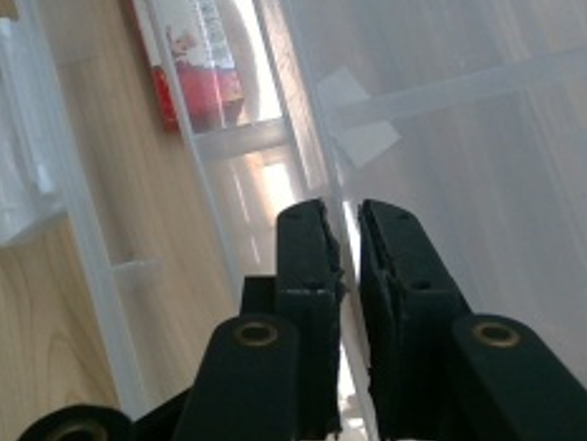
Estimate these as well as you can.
(1) camera distance: point <207, 379> less than point <154, 376>?
Solution: yes
(2) For this image, determine the depth of point <16, 157>. (Unit: inches) A rough figure will do. Leave out the unit.
Solution: 8
(3) Out of point <21, 396> and point <472, 384>, which is closer in?
Solution: point <472, 384>
(4) Please tell me the depth of point <11, 94> as seen from the camera. (Unit: inches) A rough figure will do. Leave out the unit.
Solution: 7
(5) Estimate the camera's range to point <94, 190>. (Unit: inches) A rough figure will do. Leave out the unit.
Solution: 11
(6) How far is point <472, 384> to point <94, 190>, in inches? A rough figure will do. Leave out the unit.
Solution: 9
